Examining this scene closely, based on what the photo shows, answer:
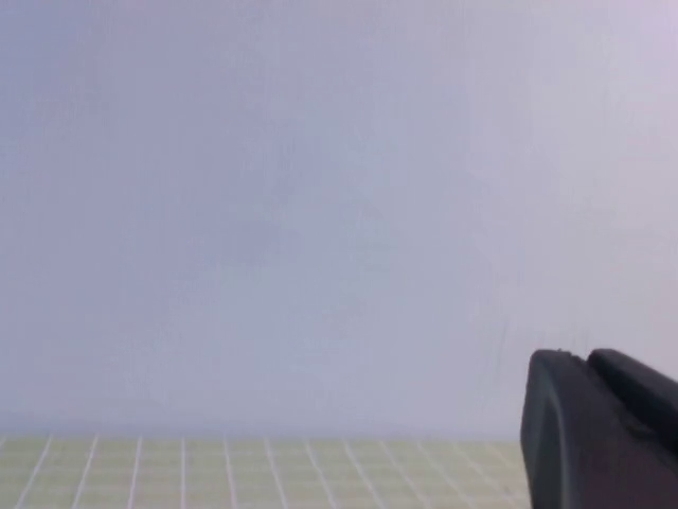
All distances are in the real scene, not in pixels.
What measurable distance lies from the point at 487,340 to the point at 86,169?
0.52 meters

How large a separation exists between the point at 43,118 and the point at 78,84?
0.160 feet

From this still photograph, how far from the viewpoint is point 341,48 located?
0.69 m

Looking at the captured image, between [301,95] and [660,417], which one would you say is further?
[301,95]

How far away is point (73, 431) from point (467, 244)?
50.5 centimetres

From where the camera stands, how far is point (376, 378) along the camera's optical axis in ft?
2.61

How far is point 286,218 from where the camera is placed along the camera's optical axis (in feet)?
2.39

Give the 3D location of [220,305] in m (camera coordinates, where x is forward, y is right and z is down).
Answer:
(0.736, -0.131, 0.048)

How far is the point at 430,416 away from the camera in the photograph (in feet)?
2.69

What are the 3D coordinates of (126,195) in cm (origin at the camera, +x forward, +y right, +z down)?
(68.4, -22.2, -7.3)

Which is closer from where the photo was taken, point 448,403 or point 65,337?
point 65,337

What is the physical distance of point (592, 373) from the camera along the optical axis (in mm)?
101

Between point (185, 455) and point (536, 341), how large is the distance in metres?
0.46

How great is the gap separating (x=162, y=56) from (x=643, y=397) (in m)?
0.65

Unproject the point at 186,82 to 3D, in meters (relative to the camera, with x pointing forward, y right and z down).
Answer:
(0.669, -0.154, -0.189)

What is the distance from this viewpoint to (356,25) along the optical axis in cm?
68.9

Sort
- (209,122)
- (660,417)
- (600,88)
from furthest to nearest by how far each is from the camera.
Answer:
1. (600,88)
2. (209,122)
3. (660,417)

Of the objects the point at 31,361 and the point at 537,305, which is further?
the point at 537,305

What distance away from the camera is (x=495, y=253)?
794mm

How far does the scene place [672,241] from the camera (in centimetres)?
84.6

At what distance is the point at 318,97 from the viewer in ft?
2.30

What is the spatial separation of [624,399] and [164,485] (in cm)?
61.7

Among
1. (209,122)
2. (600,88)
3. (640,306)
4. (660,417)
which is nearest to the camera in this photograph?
(660,417)
